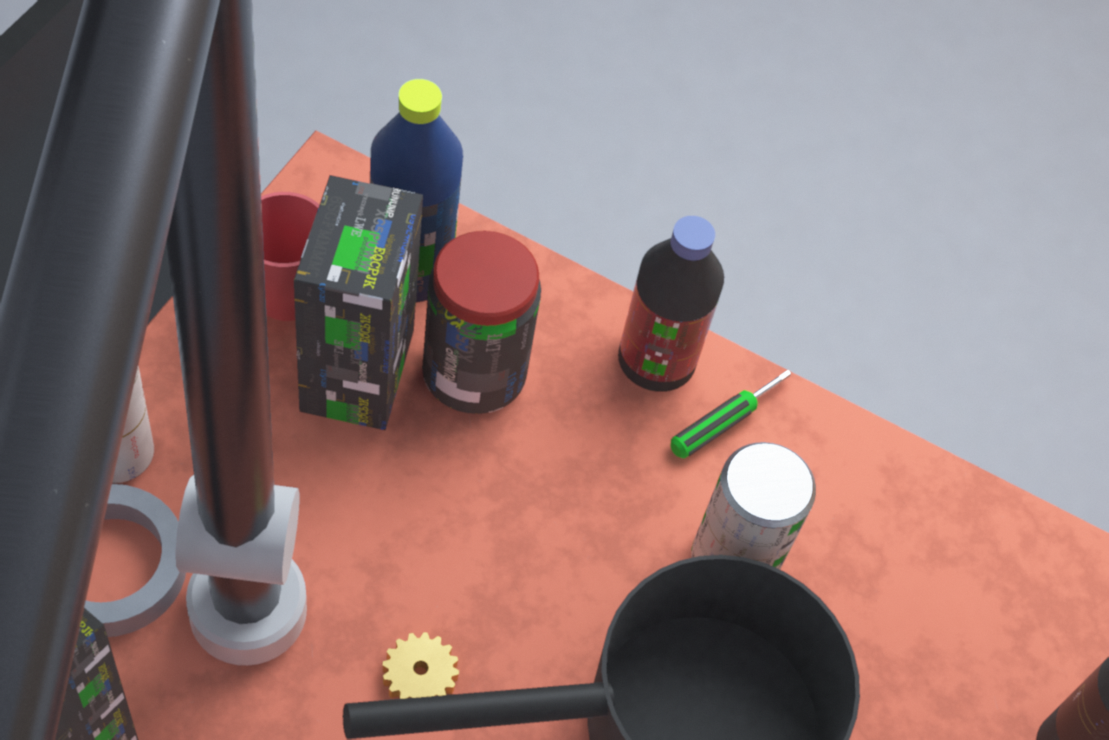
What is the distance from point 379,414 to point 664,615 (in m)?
0.257

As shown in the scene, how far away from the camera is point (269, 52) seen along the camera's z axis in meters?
2.323

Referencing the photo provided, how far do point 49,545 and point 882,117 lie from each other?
203.4 cm

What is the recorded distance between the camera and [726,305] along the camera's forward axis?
2.175 meters

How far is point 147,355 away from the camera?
1.266 metres

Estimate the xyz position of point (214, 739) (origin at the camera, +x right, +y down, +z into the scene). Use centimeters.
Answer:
(-22.8, 24.8, 111.3)

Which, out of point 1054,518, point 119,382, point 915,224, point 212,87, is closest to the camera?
point 119,382

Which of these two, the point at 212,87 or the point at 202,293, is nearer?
the point at 212,87

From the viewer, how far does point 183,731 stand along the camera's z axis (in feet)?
3.654

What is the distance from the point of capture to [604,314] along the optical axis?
1.332 metres

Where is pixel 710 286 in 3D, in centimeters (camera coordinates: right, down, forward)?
(11.3, -6.1, 120.2)

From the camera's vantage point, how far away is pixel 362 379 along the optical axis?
1.197 m

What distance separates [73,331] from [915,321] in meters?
1.788

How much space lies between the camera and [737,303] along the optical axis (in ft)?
7.147

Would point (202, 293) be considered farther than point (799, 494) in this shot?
No

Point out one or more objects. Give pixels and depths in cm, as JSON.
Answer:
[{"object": "can", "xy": [757, 505], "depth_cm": 111.4}, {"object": "bottle", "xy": [671, 308], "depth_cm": 120.3}]

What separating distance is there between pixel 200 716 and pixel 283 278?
1.065ft

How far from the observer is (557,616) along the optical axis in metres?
1.188
